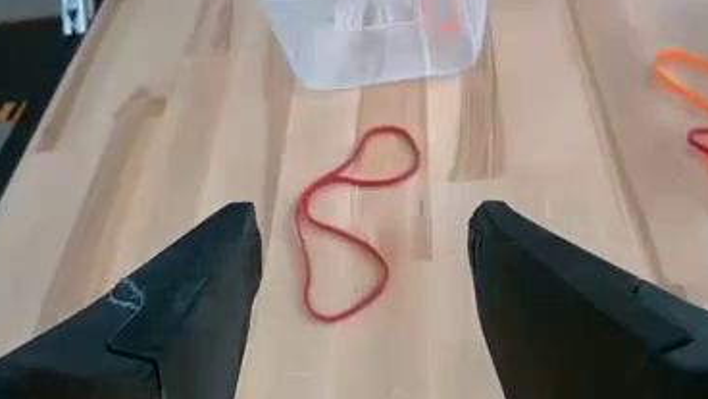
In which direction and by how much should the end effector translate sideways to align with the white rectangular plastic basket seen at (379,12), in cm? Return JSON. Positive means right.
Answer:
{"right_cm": 2.6}
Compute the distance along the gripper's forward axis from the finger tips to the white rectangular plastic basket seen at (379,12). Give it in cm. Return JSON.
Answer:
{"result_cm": 26.5}
